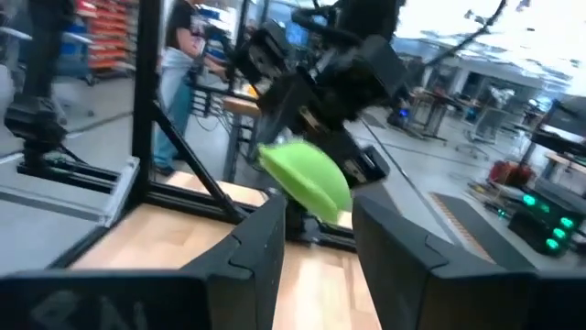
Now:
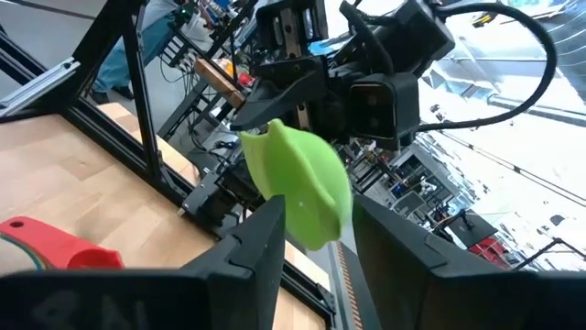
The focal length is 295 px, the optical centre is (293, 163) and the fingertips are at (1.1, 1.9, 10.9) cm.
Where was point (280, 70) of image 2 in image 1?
[270, 94]
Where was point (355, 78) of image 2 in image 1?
[335, 65]
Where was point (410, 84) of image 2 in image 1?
[379, 48]
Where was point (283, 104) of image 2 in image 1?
[287, 117]
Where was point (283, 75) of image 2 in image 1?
[275, 96]
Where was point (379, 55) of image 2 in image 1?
[343, 36]
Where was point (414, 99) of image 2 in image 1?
[390, 57]
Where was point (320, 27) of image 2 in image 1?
[284, 42]
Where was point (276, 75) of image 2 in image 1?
[270, 99]
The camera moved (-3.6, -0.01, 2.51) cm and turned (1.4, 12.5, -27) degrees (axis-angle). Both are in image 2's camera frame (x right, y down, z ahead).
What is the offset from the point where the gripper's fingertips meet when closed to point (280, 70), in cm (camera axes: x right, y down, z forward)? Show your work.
In image 1: (270, 94)
Lens distortion: small
Corrected for the turn = (270, 94) rotated by (-1.4, -12.5, 27) degrees = (240, 81)
Disparity in x = 240 - 280 = -40 px
Pixels from centre = 240 - 293 = -53 px
Depth = (focal length · move right - pixels from centre · move ahead) / disparity = (295 · (-3.6) - (-53) · 2.51) / (-40) = (-1062 - (-133.03)) / (-40) = -928.97 / (-40) = 23.2 cm
Right of the camera = (x - centre x) · depth / focal length = (280 - 293) · 23.2 / 295 = -1.0 cm
Down from the camera = (y - centre y) · depth / focal length = (70 - 163) · 23.2 / 295 = -7.3 cm
From the fingertips = (right, down, depth) - fingertips = (-1.0, -7.3, 23.2) - (1.1, 1.9, 10.9) = (-2.1, -9.2, 12.3) cm
If I closed now, would that point be between the fingertips? no
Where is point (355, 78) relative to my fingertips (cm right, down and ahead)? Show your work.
In image 1: (335, 65)
Lens distortion: small
Corrected for the turn = (335, 65) rotated by (-1.4, -12.5, 27) degrees = (310, 89)
Disparity in x = 310 - 355 = -45 px
Pixels from centre = 310 - 293 = 17 px
Depth = (focal length · move right - pixels from centre · move ahead) / disparity = (295 · (-3.6) - 17 · 2.51) / (-45) = (-1062 - 42.67) / (-45) = -1104.67 / (-45) = 24.5 cm
Right of the camera = (x - centre x) · depth / focal length = (355 - 293) · 24.5 / 295 = 5.1 cm
Down from the camera = (y - centre y) · depth / focal length = (78 - 163) · 24.5 / 295 = -7.1 cm
From the fingertips = (right, down, depth) - fingertips = (5.1, -7.1, 24.5) - (1.1, 1.9, 10.9) = (4.0, -9.0, 13.6) cm
If I closed now, would that point be between the fingertips? no
